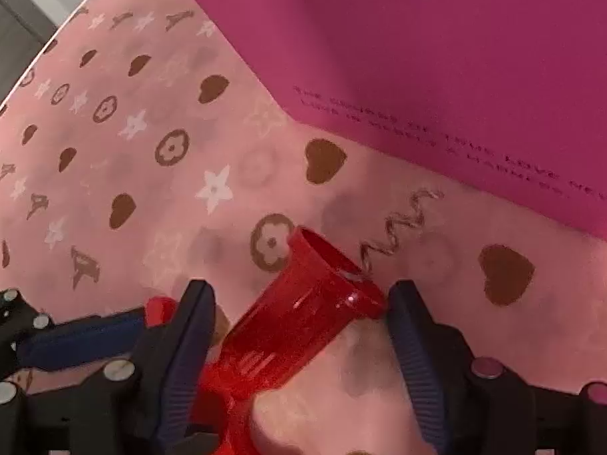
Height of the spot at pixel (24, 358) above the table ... 4 cm
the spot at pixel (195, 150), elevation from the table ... 0 cm
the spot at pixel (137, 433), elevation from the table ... 7 cm
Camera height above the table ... 13 cm
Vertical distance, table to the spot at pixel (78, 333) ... 3 cm
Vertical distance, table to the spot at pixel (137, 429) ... 7 cm
